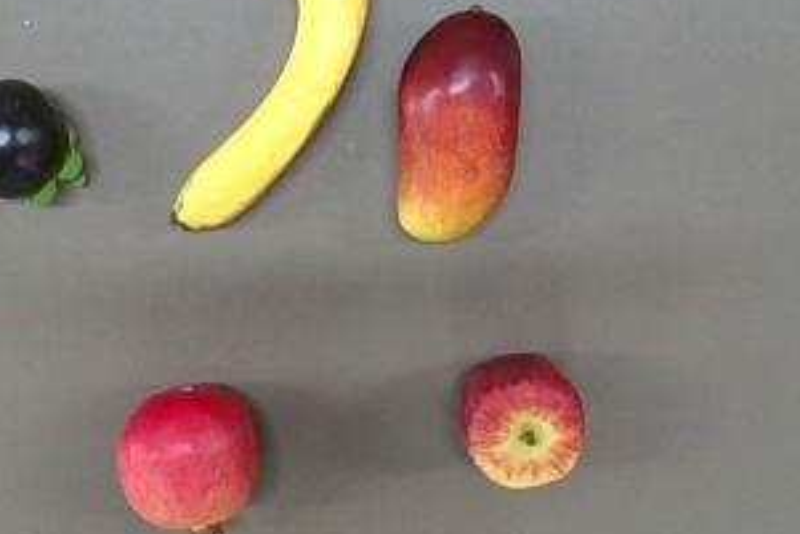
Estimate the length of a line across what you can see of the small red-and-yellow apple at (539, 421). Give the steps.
Real size ≈ 6.2 cm
Endpoints: (463, 421), (583, 421)
Apparent size = 583 - 463 = 120 px
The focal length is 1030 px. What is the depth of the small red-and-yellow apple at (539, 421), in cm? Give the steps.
Depth = focal length × real size / apparent size = 1030 × 6.2 / 120 = 53.2 cm
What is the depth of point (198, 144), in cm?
57.4
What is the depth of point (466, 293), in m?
0.58
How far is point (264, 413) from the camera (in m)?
0.60
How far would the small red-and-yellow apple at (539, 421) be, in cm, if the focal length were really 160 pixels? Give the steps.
Depth = focal length × real size / apparent size = 160 × 6.2 / 120 = 8.3 cm
